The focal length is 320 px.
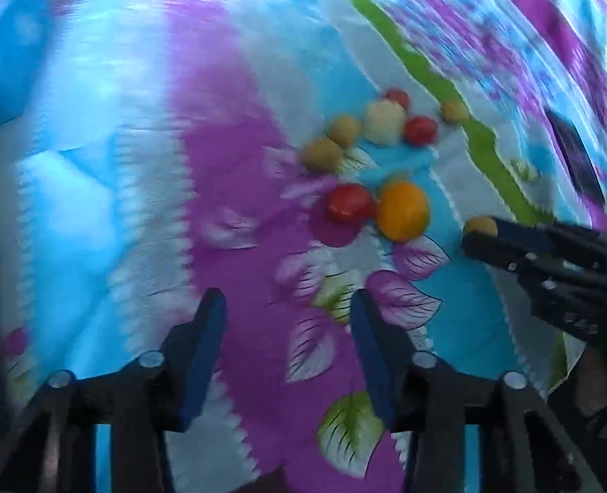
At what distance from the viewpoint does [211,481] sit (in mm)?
117

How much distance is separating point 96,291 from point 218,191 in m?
0.09

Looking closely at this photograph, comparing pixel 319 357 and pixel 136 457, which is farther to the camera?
pixel 319 357

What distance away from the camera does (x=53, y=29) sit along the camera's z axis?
20.6 cm

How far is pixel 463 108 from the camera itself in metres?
0.25

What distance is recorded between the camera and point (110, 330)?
0.13m

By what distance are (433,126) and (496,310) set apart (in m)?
0.15

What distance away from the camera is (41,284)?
131mm

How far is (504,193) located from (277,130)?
0.20 metres

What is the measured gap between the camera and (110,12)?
22.7 centimetres

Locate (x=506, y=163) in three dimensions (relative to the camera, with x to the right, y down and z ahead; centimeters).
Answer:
(20.0, -7.6, 26.0)

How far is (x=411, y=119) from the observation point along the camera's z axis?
0.23 m

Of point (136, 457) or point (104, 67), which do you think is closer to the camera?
point (136, 457)

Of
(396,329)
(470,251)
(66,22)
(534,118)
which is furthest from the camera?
(534,118)

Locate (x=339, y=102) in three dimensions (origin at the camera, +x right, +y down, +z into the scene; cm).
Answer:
(3.0, -11.6, 24.0)

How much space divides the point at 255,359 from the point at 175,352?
7.4cm

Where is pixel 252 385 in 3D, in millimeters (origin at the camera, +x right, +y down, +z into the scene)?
(-24, 68, 143)

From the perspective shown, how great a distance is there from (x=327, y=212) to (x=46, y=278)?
0.551ft

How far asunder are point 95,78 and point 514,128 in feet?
1.31

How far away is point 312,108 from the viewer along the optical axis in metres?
0.23

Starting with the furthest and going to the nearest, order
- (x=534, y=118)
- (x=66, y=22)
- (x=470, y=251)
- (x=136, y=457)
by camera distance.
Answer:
(x=534, y=118)
(x=66, y=22)
(x=470, y=251)
(x=136, y=457)

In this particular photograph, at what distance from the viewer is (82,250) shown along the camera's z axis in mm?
145

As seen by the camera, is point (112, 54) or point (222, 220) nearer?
point (222, 220)
